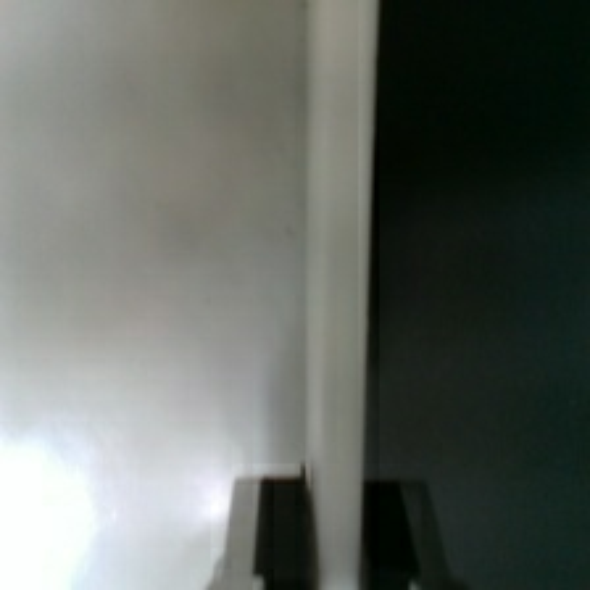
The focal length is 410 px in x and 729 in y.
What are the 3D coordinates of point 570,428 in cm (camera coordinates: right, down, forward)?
(7.6, 2.2, 11.6)

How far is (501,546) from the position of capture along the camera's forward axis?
12.1 cm

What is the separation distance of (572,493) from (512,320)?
0.130 ft

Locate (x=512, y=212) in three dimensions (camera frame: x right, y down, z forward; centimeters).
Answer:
(5.2, -1.1, 10.3)

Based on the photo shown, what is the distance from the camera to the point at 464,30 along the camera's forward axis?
3.68 inches

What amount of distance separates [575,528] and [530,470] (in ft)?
0.068

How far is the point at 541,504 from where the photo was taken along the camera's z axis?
12.0cm

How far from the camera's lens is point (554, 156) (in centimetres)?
10.1

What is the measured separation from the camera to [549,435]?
116 millimetres

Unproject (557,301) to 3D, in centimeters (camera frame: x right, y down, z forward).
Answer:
(6.7, 0.2, 10.9)

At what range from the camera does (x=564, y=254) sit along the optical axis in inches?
4.19

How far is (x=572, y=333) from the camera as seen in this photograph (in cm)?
11.1

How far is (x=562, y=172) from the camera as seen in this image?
4.03 inches

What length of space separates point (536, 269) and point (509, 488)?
0.118 ft

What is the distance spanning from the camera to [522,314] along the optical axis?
0.355ft

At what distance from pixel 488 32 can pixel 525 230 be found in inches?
1.16
